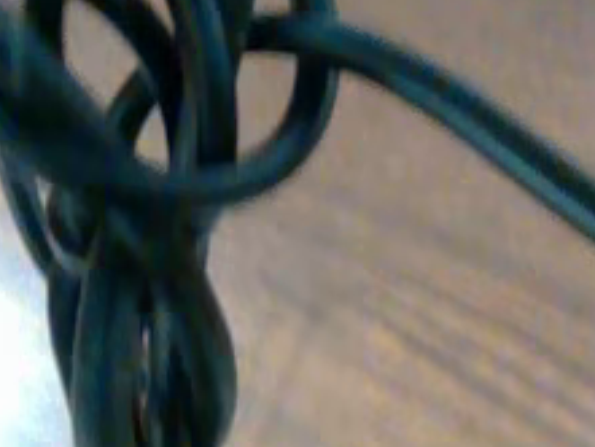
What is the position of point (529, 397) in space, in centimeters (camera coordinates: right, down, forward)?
(7.8, 5.9, 30.9)

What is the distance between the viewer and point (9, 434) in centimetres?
36.4

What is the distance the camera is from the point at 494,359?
1.026 feet

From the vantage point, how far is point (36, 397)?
1.185 feet

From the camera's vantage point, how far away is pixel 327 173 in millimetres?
332

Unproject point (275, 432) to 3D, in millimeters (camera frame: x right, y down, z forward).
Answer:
(-9, 79, 332)

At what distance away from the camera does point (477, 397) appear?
31.4 cm

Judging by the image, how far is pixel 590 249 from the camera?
30.6 cm

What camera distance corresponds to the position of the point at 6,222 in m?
0.370

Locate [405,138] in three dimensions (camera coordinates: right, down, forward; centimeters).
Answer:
(3.8, -3.1, 32.5)

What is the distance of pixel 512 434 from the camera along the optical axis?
310 millimetres

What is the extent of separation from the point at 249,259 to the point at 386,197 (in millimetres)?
57

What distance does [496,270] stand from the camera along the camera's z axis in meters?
0.314
